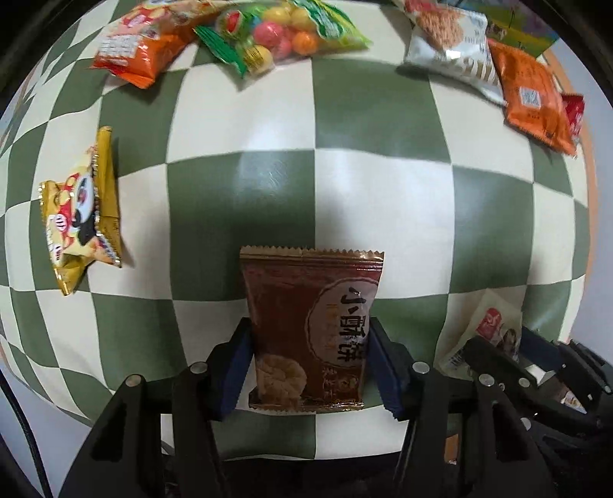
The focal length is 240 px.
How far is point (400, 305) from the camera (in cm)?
12.7
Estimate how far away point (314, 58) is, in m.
0.118
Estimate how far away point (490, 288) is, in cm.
12.3
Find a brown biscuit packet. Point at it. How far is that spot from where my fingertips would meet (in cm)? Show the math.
Where the fingertips would meet: at (305, 319), depth ≈ 13.1 cm
Brown biscuit packet: at (310, 329), depth ≈ 9.8 cm
Forward = object depth - fingertip depth = 9.8 - 13.1 = -3.3 cm
Right of the fingertips ≈ 0.2 cm
Down from the fingertips ≈ -0.4 cm
Straight-line distance = sqrt(forward^2 + right^2 + down^2) = sqrt((-3.3)^2 + 0.2^2 + (-0.4)^2) = 3.3 cm
